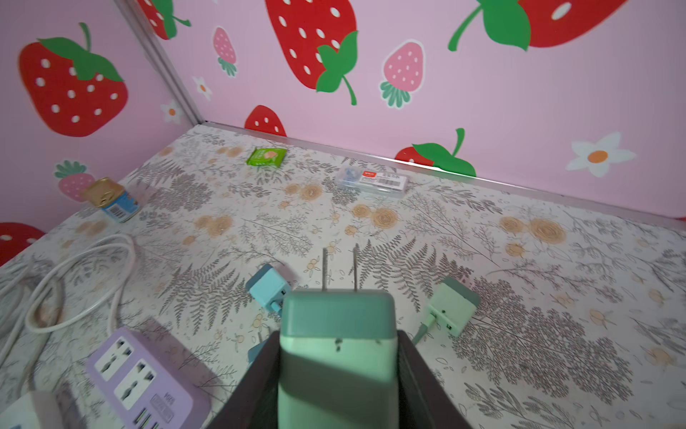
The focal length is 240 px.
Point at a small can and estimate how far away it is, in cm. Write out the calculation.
Location: (108, 195)
Edge pixels: (91, 184), (135, 213)
Size in the image = √((135 - 91)² + (213 - 184)²) = 53 px
True size ≈ 10.5 cm
Depth = focal length × true size / size in the image = 240 × 10.5 / 53 = 47.5 cm
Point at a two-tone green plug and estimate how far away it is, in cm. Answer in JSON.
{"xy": [453, 302], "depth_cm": 26.0}
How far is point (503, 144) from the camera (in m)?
0.372
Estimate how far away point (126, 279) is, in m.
0.381
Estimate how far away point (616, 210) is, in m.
0.331
